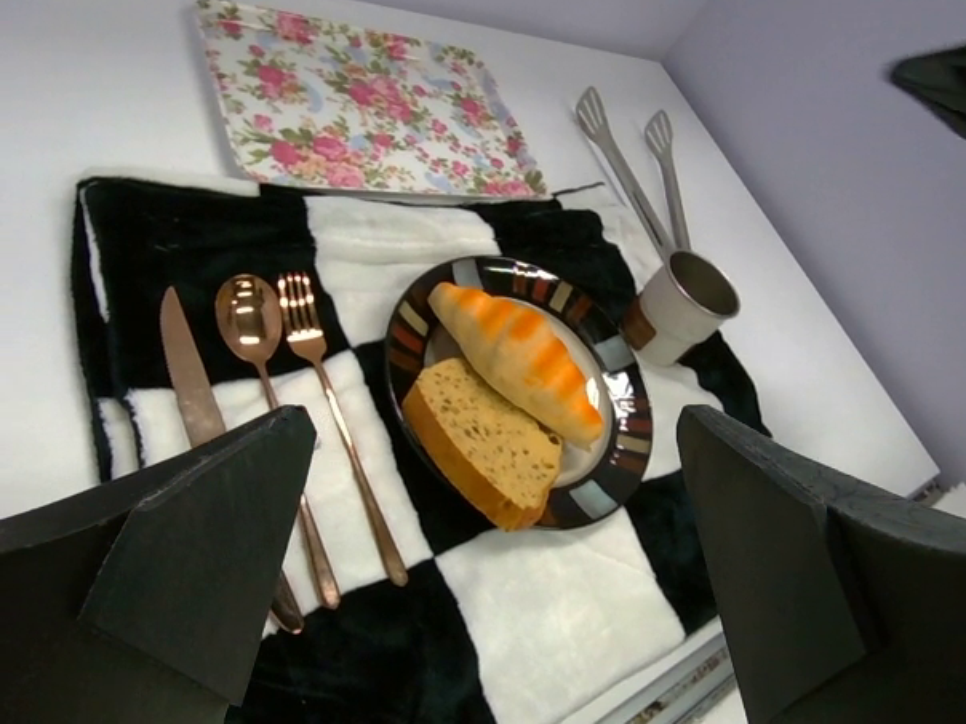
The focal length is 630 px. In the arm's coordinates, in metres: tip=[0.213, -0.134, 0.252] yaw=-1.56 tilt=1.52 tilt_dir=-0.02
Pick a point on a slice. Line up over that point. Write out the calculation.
Slice: at (491, 451)
Going straight down, the gripper lands at: (291, 620)
Gap right in the picture: about 0.094 m
Gap up in the picture: about 0.100 m
Picture right, in the arm's axes = (cos(yaw), sin(yaw)) = (cos(-1.56), sin(-1.56)) = (0.011, -1.000)
Picture up, in the arm's axes = (-sin(yaw), cos(yaw)) = (1.000, 0.011)
Move = gap right * picture right + gap up * picture up = 0.094 * (0.011, -1.000) + 0.100 * (1.000, 0.011) = (0.101, -0.093) m
New position = tip + move = (0.213, -0.134) + (0.101, -0.093) = (0.314, -0.227) m
Distance to move = sqrt(0.101^2 + (-0.093)^2) = 0.137 m
Lined up to begin with (within 0.02 m)? 0.137 >= 0.02, so no
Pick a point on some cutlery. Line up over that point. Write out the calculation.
Cutlery: at (247, 301)
Going straight down, the gripper lands at: (291, 620)
Gap right in the picture: about -0.065 m
Gap up in the picture: about 0.173 m
Picture right, in the arm's axes = (cos(yaw), sin(yaw)) = (cos(-1.56), sin(-1.56)) = (0.011, -1.000)
Picture up, in the arm's axes = (-sin(yaw), cos(yaw)) = (1.000, 0.011)
Move = gap right * picture right + gap up * picture up = -0.065 * (0.011, -1.000) + 0.173 * (1.000, 0.011) = (0.172, 0.067) m
New position = tip + move = (0.213, -0.134) + (0.172, 0.067) = (0.385, -0.067) m
Distance to move = sqrt(0.172^2 + 0.067^2) = 0.185 m
Lined up to begin with (within 0.02 m)? 0.185 >= 0.02, so no
